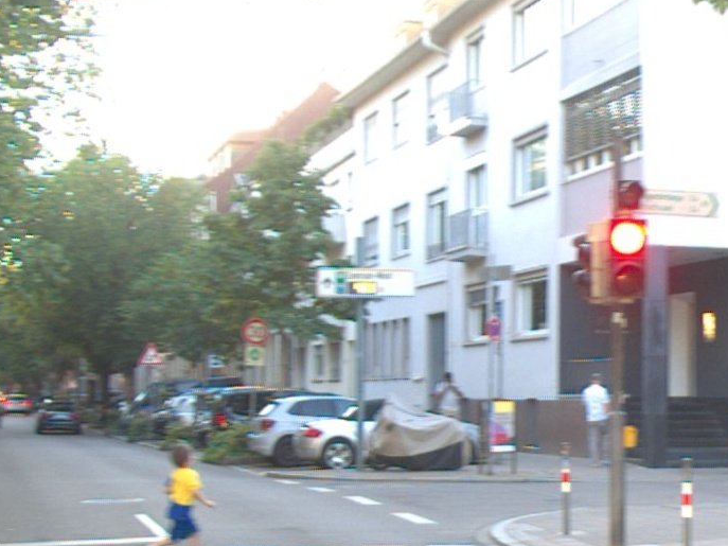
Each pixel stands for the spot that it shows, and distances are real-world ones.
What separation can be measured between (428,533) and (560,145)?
19.6 metres

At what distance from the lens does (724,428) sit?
34.5 meters

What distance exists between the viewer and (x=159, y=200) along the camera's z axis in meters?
72.4

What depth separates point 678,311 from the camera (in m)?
37.4

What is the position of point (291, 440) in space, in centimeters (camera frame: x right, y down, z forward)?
(-151, 337, 3664)

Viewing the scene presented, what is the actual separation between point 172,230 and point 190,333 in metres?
22.8

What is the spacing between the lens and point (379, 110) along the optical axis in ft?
182

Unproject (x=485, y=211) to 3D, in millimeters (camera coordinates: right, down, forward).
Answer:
(3077, -1486, 43628)

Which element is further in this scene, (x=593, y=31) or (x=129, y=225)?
(x=129, y=225)

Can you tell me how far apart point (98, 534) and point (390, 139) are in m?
35.3

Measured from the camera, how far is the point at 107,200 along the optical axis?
235 ft

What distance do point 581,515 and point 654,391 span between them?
1172cm

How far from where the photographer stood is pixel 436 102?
4916cm

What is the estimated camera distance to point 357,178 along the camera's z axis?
192ft

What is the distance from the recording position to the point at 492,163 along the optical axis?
42.8 m

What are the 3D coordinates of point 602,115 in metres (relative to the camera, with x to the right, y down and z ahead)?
(4.90, -3.13, 35.29)

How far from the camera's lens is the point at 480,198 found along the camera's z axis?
147ft

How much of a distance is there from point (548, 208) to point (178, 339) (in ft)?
54.6

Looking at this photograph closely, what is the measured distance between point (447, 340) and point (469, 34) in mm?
8152
